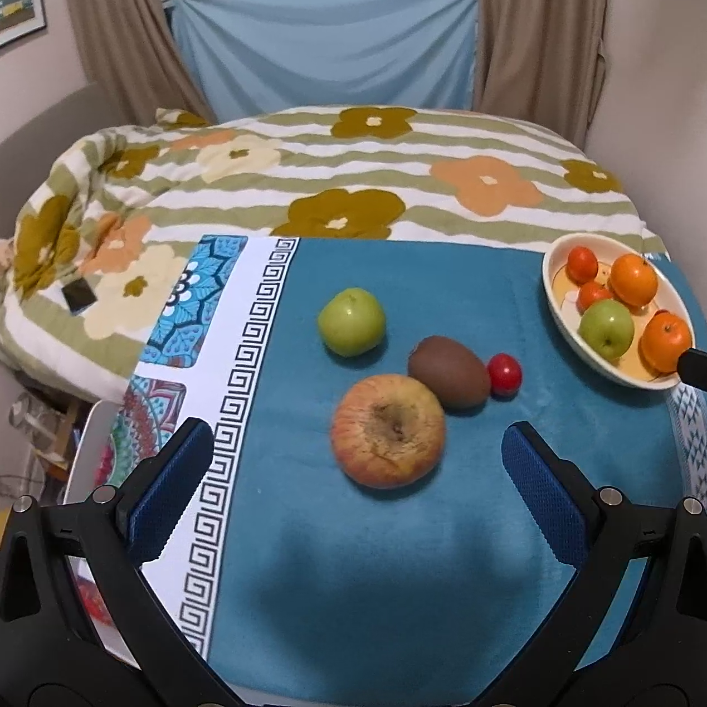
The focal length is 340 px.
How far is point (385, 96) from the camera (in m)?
1.269
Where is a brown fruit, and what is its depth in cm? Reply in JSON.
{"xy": [449, 368], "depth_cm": 23.3}
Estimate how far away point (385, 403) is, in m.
0.191
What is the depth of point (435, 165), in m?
0.809
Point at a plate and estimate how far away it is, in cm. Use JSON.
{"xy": [610, 250], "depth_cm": 31.8}
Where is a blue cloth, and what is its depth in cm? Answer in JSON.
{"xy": [261, 49], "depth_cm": 107.0}
